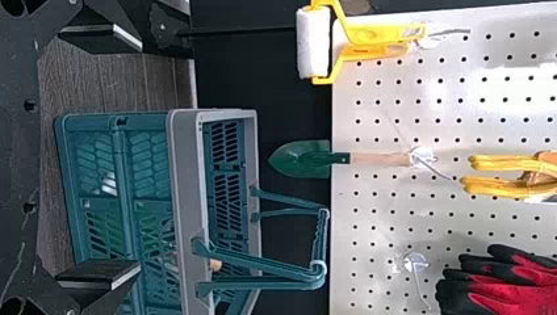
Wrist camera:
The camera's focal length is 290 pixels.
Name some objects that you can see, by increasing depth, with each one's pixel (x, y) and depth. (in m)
- teal plastic basket: [116, 167]; 0.276 m
- yellow-handled tool: [539, 179]; 0.334 m
- yellow-handled tool: [368, 41]; 0.355 m
- red and black glove: [512, 281]; 0.357 m
- white pegboard: [491, 88]; 0.404 m
- green garden trowel: [305, 159]; 0.458 m

